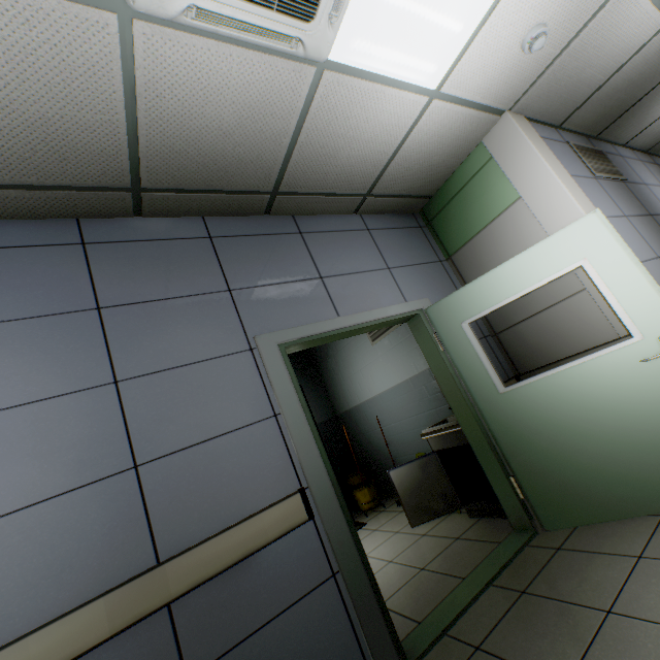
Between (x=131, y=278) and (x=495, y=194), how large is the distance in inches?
128

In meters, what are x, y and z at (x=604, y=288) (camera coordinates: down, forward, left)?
(-0.30, 2.38, -1.98)

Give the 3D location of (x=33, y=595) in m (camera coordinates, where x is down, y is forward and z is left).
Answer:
(1.14, 1.41, 1.27)

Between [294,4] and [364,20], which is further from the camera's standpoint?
[364,20]

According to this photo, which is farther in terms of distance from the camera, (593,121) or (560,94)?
(593,121)

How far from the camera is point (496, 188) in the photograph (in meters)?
3.20

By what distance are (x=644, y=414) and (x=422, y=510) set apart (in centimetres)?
227

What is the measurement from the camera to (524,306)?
320 cm

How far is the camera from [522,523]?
2752 millimetres

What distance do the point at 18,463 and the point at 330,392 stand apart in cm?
521

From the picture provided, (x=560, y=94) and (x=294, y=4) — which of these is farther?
(x=560, y=94)

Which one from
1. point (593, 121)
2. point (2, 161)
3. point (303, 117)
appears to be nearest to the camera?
point (2, 161)

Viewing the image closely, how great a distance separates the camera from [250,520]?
1.82 metres

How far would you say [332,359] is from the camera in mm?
6211

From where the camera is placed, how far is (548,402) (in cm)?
258

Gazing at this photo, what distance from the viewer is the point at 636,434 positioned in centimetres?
229

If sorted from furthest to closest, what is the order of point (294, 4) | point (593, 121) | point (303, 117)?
point (593, 121) > point (303, 117) > point (294, 4)

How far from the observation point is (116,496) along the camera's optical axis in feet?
5.47

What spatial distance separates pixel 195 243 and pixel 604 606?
3.34 meters

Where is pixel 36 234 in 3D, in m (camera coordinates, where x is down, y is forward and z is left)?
(-0.59, 2.05, 1.82)

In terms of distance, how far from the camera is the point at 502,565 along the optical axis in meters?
2.41

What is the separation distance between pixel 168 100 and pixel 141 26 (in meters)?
0.33

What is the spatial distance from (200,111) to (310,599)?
2.82m
